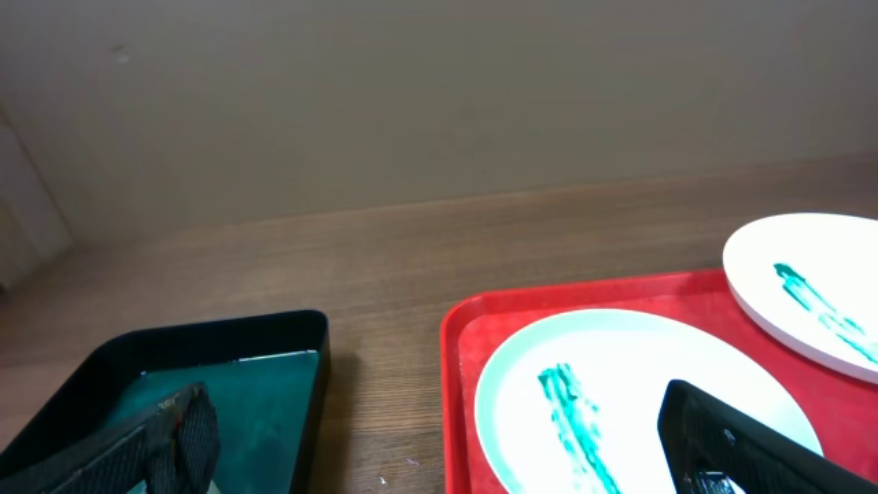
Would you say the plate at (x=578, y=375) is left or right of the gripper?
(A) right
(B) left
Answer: (A)
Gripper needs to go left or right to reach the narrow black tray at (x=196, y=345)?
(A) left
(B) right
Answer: (A)
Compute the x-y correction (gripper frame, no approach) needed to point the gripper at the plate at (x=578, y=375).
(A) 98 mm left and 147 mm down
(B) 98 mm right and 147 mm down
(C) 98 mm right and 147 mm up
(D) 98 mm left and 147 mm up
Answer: (B)
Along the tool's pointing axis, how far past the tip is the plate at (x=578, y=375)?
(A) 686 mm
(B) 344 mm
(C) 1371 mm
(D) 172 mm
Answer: (D)
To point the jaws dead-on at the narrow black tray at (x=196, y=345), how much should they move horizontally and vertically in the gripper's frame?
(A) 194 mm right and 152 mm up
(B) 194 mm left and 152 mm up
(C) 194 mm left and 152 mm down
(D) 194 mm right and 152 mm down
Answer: (C)
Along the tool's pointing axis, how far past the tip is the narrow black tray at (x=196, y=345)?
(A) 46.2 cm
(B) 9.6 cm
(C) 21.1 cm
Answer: (C)
